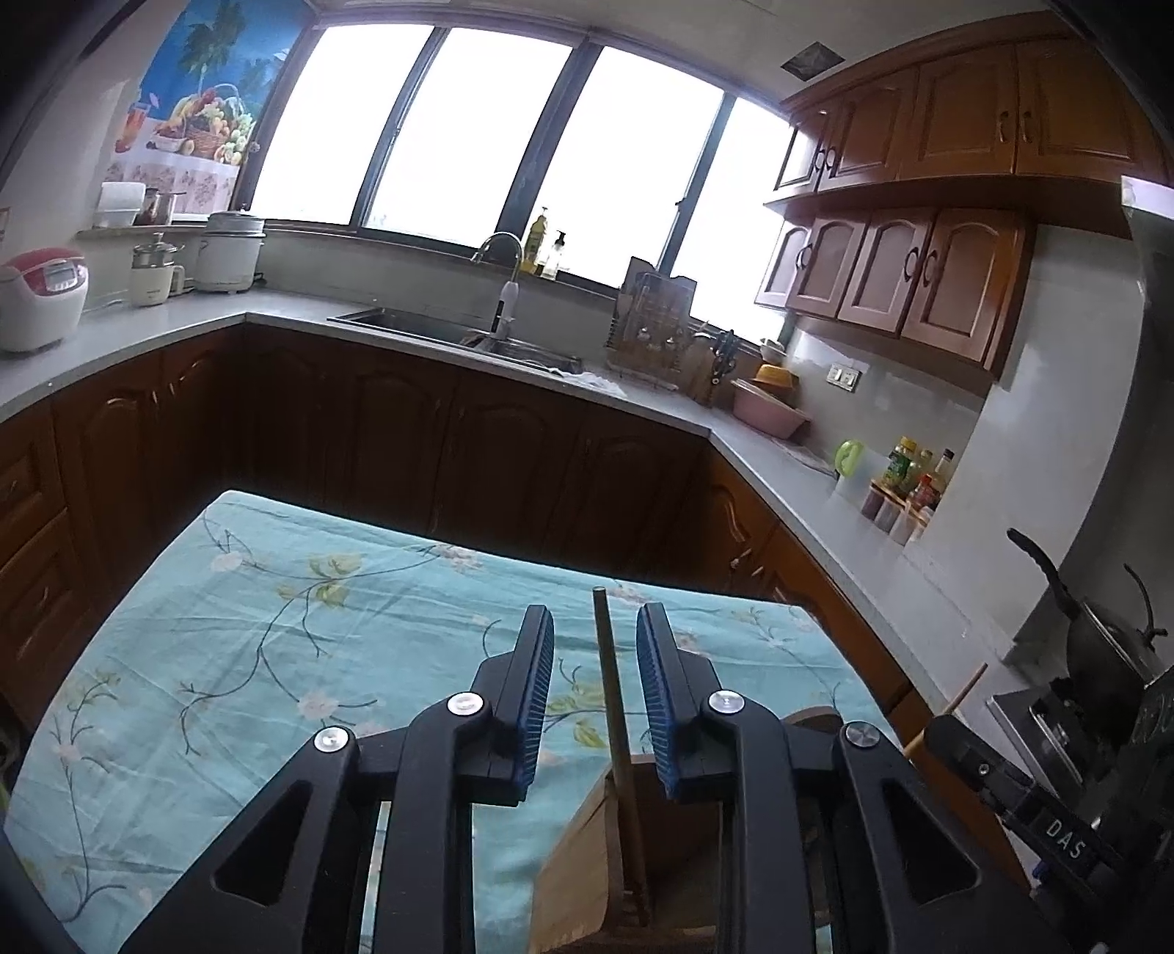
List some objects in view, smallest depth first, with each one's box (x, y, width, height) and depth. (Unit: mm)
1. seasoning bottle: [909, 473, 30, 36], 944 mm
2. seasoning bottle: [933, 448, 22, 49], 952 mm
3. seasoning bottle: [897, 448, 36, 48], 1027 mm
4. seasoning bottle: [879, 436, 37, 54], 1097 mm
5. stainless steel sink: [330, 308, 253, 66], 1412 mm
6. seasoning bottle: [519, 207, 28, 67], 1462 mm
7. pink plastic basin: [732, 380, 77, 60], 1573 mm

